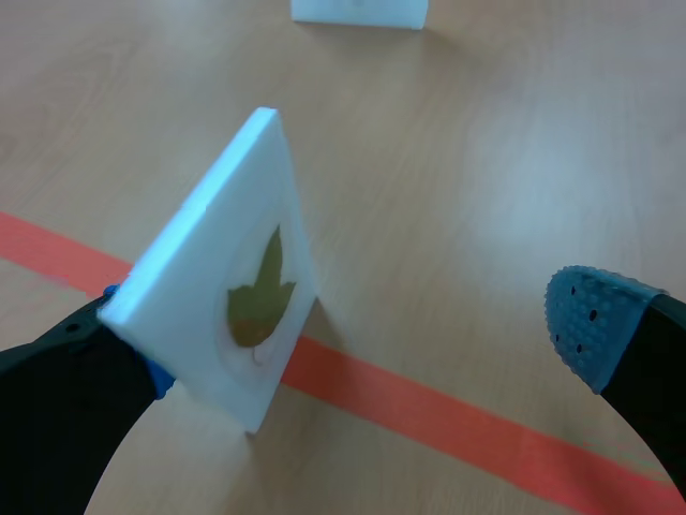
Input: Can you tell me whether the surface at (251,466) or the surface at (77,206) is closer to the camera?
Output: the surface at (251,466)
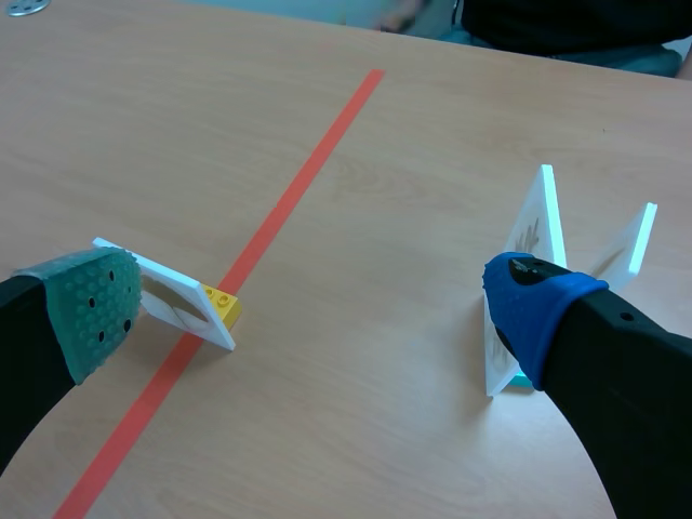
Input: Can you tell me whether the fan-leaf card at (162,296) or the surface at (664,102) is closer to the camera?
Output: the fan-leaf card at (162,296)
